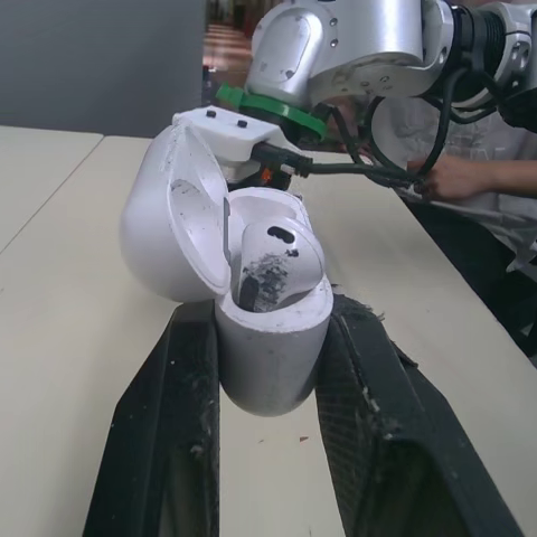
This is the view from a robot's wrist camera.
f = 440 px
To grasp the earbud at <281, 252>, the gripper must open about 0.014 meters.
